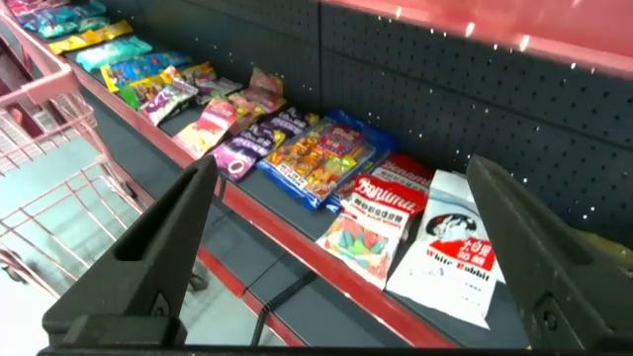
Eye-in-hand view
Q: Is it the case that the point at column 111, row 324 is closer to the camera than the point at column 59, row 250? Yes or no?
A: yes
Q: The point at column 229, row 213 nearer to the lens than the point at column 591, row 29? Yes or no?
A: no
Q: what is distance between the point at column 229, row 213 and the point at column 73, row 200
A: about 726 millimetres
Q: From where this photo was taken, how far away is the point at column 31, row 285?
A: about 1095 millimetres
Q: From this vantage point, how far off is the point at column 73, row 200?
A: about 1308 millimetres
